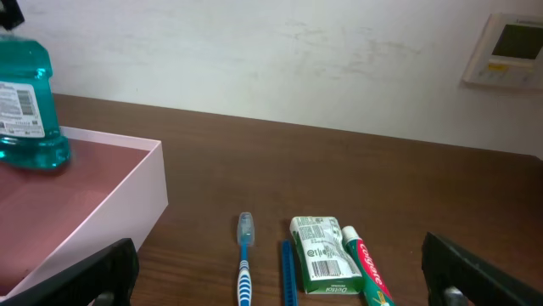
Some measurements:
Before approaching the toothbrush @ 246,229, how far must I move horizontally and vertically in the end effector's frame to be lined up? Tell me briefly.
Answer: Move the gripper 2.6cm left and 13.2cm down.
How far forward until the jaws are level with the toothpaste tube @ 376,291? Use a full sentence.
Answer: Projected onto the approach axis, the distance from the fingertips to the toothpaste tube @ 376,291 comes to 10.6cm.
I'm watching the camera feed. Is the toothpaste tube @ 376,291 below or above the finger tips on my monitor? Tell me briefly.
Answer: The toothpaste tube @ 376,291 appears below the finger tips in the camera image.
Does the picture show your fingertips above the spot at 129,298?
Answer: Yep.
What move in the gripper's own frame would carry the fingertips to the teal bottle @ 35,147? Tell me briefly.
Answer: Move 24.8cm left, 4.4cm down and 19.0cm forward.
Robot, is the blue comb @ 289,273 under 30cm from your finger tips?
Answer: Yep
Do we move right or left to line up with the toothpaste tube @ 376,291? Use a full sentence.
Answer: To bring the tool in line with the toothpaste tube @ 376,291, nudge it right.
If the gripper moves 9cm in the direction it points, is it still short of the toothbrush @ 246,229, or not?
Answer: Yep
